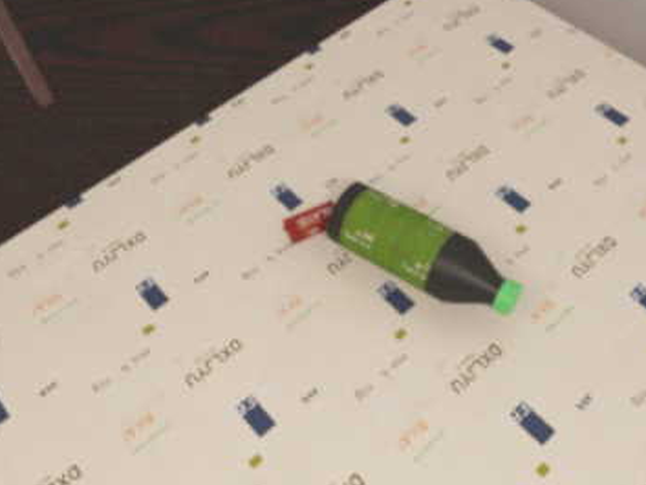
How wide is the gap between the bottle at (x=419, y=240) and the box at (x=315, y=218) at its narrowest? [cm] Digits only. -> 1
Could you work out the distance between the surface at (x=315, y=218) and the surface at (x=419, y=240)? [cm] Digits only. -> 12
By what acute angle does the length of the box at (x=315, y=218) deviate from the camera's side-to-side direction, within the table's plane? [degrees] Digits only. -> 24
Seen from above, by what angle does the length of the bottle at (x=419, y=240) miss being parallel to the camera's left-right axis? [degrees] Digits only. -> 36
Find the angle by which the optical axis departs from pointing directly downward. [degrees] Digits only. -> 34
